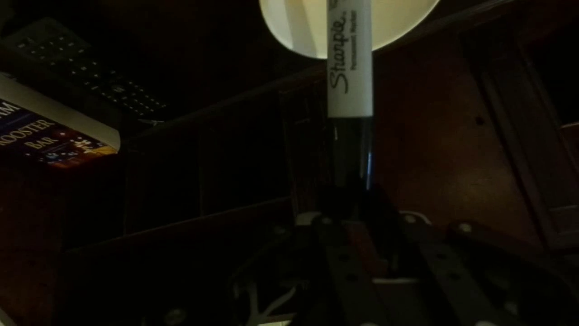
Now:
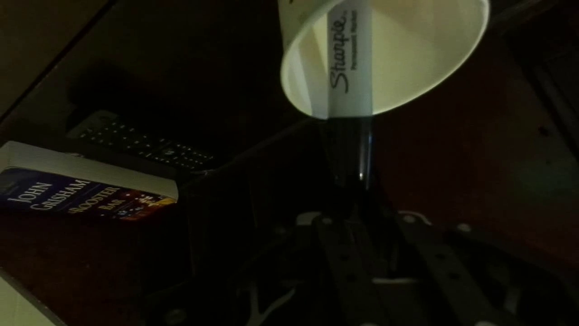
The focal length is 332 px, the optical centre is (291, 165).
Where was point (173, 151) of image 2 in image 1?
[123, 89]
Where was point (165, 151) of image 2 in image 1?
[114, 86]
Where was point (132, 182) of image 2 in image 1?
[70, 120]
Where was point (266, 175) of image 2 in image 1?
[219, 136]
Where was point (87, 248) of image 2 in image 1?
[3, 190]
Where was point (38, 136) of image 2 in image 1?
out of view
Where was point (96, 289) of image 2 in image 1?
[8, 236]
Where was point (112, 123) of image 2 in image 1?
[60, 37]
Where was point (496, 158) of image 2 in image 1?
[437, 140]
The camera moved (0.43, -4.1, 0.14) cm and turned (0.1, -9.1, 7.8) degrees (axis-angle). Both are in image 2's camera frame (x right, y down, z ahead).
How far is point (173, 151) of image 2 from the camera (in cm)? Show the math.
In image 1: (123, 89)
Lens distortion: small
Without the rotation = (123, 89) rotated by (-0.1, 9.1, -7.8) degrees = (177, 113)
Disparity in y = 113 - 151 = -38 px
Pixels from centre = 113 - 165 = -52 px
Depth = (focal length × move down - pixels from centre × move ahead) / disparity = (332 × (-4.1) - (-52) × 0.14) / (-38) = (-1361.2 - (-7.28)) / (-38) = -1353.92 / (-38) = 35.6 cm
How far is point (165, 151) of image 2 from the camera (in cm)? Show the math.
In image 1: (114, 86)
Lens distortion: small
Without the rotation = (114, 86) rotated by (-0.1, 9.1, -7.8) degrees = (169, 112)
Disparity in y = 112 - 151 = -39 px
Pixels from centre = 112 - 165 = -53 px
Depth = (focal length × move down - pixels from centre × move ahead) / disparity = (332 × (-4.1) - (-53) × 0.14) / (-39) = (-1361.2 - (-7.42)) / (-39) = -1353.78 / (-39) = 34.7 cm
